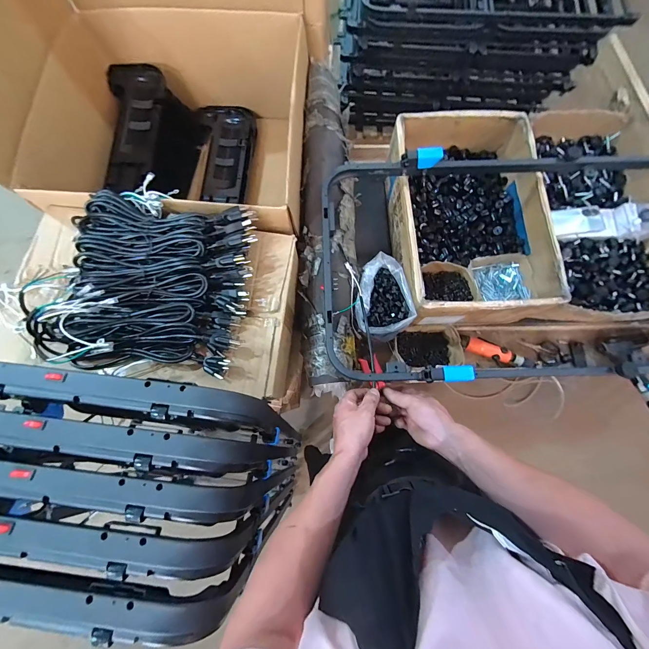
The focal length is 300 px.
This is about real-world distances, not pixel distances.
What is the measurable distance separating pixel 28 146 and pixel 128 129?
0.770ft

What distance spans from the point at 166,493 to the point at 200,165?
89.0 cm

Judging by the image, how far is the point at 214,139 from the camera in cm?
92.4

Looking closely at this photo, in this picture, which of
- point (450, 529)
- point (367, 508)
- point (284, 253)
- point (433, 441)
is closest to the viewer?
point (450, 529)

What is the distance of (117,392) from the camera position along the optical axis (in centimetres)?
42.0

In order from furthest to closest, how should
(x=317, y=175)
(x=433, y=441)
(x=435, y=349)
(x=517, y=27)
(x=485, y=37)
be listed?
(x=517, y=27) > (x=485, y=37) > (x=435, y=349) > (x=317, y=175) > (x=433, y=441)

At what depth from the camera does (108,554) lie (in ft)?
1.22

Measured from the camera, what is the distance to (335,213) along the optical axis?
26.18 inches

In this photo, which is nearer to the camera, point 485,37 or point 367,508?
point 367,508

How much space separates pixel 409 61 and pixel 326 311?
1452 millimetres

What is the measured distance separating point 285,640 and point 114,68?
1.31 meters

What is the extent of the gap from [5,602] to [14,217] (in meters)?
2.12

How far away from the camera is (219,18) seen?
0.76 meters

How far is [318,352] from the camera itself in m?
0.62

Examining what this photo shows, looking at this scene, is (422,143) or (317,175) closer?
(317,175)

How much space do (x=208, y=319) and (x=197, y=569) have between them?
0.39 meters

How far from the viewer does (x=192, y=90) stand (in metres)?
0.90

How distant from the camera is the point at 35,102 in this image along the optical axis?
2.197 ft

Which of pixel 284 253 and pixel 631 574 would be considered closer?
pixel 631 574

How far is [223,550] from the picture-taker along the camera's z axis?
0.44 metres

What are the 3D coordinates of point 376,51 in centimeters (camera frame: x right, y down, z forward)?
(22.6, -118.8, 129.5)

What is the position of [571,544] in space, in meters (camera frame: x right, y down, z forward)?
(0.315, 0.281, 0.379)

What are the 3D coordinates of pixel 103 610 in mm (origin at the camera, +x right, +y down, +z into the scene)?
(-267, 345, 359)
